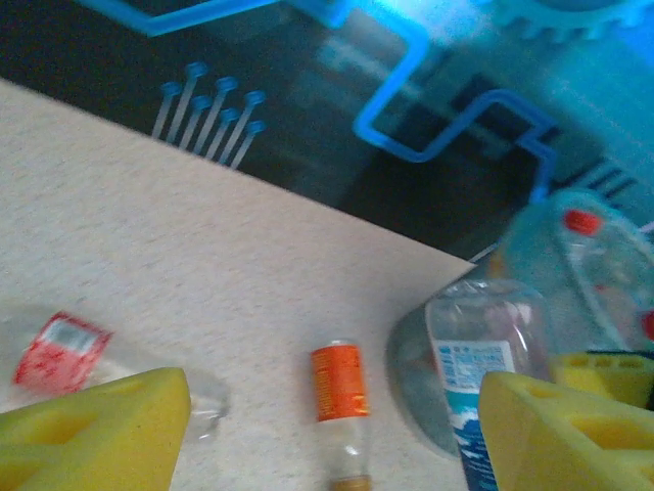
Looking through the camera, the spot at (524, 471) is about 7 cm away.
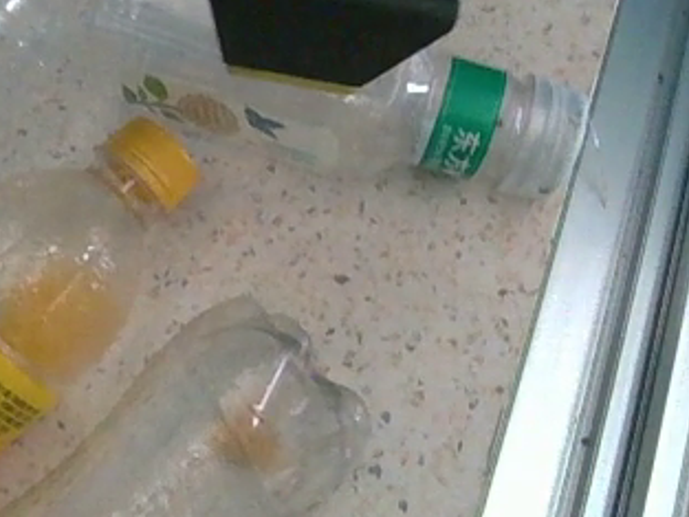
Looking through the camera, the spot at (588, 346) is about 29 cm away.
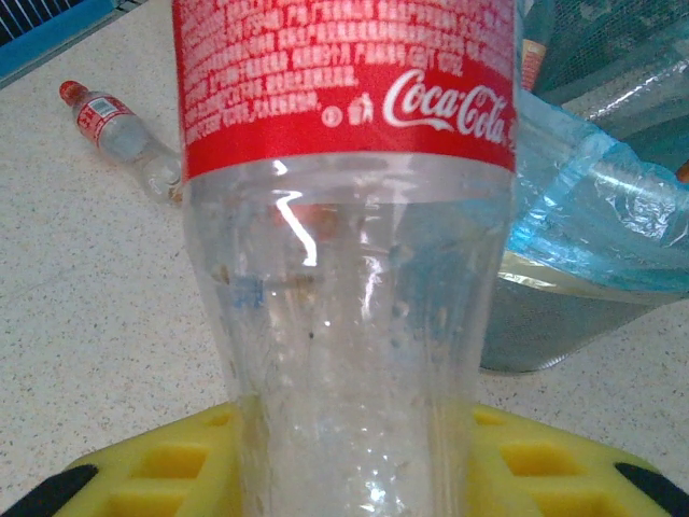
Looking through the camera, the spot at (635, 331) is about 43 cm away.
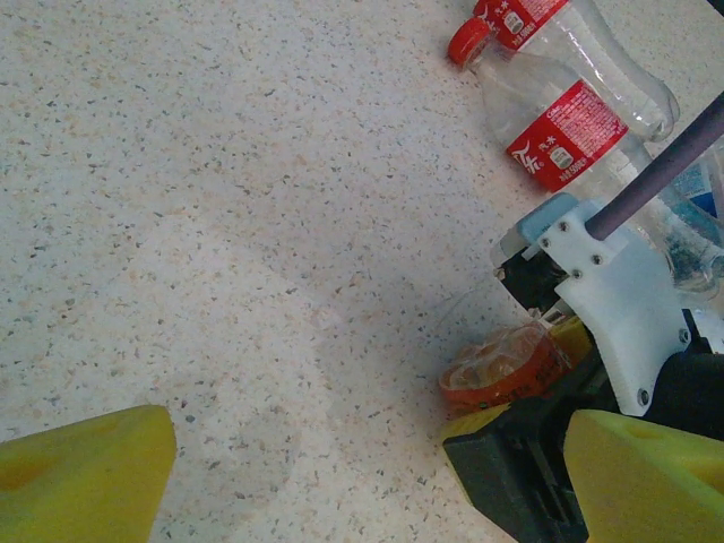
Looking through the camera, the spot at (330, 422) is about 22 cm away.
